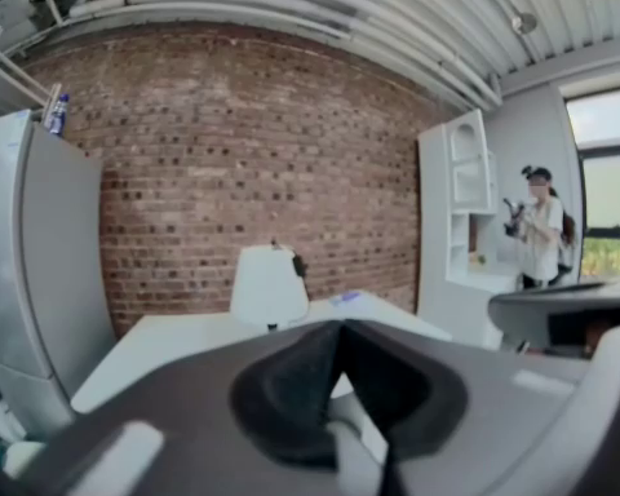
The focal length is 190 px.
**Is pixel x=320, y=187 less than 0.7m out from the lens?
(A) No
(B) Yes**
A

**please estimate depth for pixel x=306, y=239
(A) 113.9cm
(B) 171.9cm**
A

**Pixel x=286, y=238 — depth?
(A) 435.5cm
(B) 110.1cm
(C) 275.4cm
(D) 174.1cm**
B

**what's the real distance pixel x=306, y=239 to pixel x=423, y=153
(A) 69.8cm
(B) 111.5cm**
B

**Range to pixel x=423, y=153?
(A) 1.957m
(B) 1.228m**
B

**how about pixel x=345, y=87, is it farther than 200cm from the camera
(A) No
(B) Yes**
A

